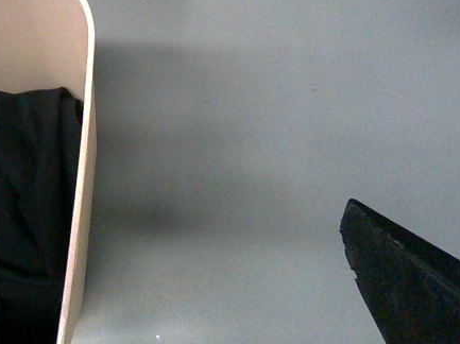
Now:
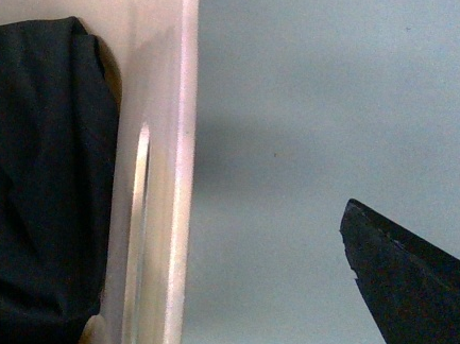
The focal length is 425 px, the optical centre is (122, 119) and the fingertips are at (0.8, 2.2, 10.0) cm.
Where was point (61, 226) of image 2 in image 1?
[50, 224]
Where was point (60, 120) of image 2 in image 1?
[51, 155]
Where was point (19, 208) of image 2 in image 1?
[23, 213]
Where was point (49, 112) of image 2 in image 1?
[44, 149]
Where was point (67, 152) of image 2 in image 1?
[55, 174]
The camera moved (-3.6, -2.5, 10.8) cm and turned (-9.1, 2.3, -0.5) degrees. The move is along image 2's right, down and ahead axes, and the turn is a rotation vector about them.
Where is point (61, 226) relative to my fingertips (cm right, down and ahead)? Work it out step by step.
Match in image 1: (50, 224)
Lens distortion: small
Without the rotation = (50, 224) rotated by (9.1, -2.3, 0.5) degrees = (34, 154)
Shift in y = 154 - 226 = -72 px
Pixels from centre = 154 - 119 = 35 px
Depth = (focal length * move down - pixels from centre * move ahead) / shift = (425 * (-2.5) - 35 * 10.8) / (-72) = (-1062.5 - 378) / (-72) = -1440.5 / (-72) = 20.0 cm
Right of the camera = (x - centre x) * depth / focal length = (61 - 122) * 20.0 / 425 = -2.9 cm
Down from the camera = (y - centre y) * depth / focal length = (226 - 119) * 20.0 / 425 = 5.0 cm
Offset = (right, down, depth) - fingertips = (-2.9, 5.0, 20.0) - (0.8, 2.2, 10.0) = (-3.7, 2.8, 10.0) cm
If I closed now, would that point be between the fingertips? no
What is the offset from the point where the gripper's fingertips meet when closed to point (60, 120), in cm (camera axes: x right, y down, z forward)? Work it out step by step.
Match in image 1: (51, 155)
Lens distortion: small
Without the rotation = (51, 155) rotated by (9.1, -2.3, 0.5) degrees = (33, 87)
Shift in y = 87 - 120 = -33 px
Pixels from centre = 87 - 119 = -32 px
Depth = (focal length * move down - pixels from centre * move ahead) / shift = (425 * (-2.5) - (-32) * 10.8) / (-33) = (-1062.5 - (-345.6)) / (-33) = -716.9 / (-33) = 21.7 cm
Right of the camera = (x - centre x) * depth / focal length = (60 - 122) * 21.7 / 425 = -3.2 cm
Down from the camera = (y - centre y) * depth / focal length = (120 - 119) * 21.7 / 425 = 0.1 cm
Offset = (right, down, depth) - fingertips = (-3.2, 0.1, 21.7) - (0.8, 2.2, 10.0) = (-4.0, -2.1, 11.7) cm
If I closed now, would that point be between the fingertips? no
